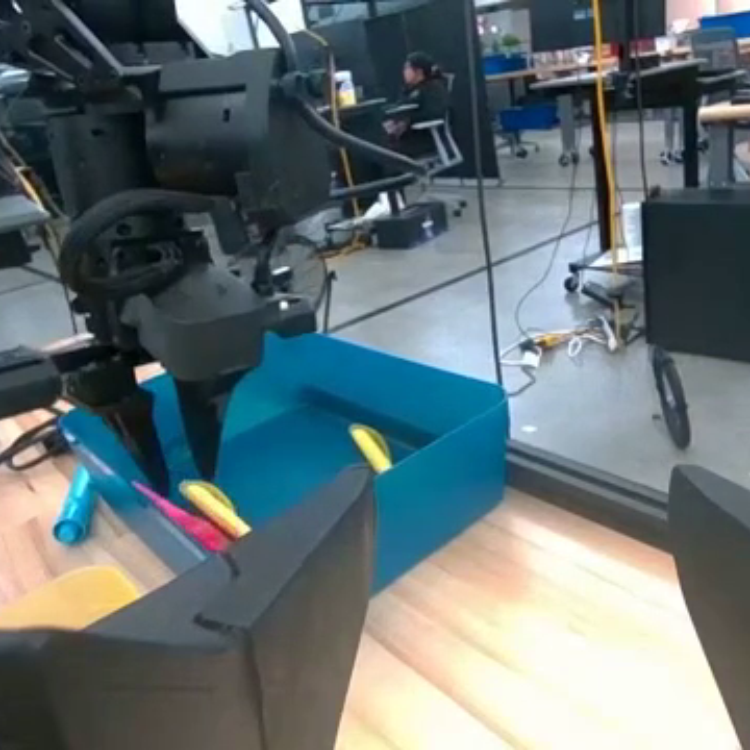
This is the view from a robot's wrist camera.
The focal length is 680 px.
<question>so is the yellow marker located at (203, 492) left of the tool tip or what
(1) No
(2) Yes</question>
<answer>2</answer>
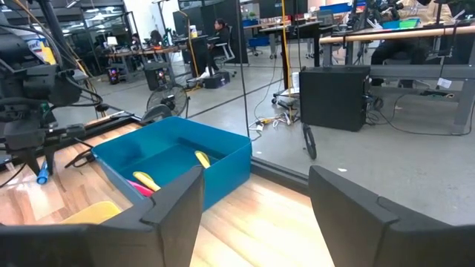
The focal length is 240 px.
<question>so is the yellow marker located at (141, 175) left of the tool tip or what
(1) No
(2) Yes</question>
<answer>2</answer>
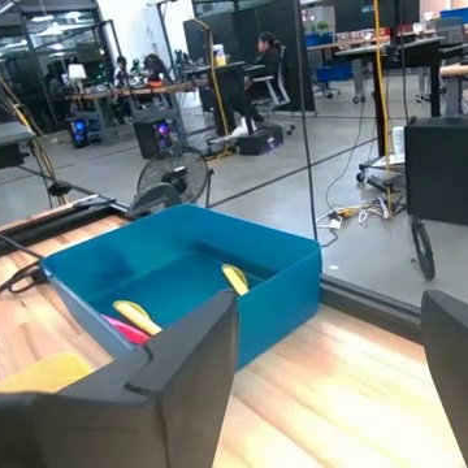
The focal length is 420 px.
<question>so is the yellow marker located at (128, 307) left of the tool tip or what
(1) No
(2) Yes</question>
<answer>2</answer>
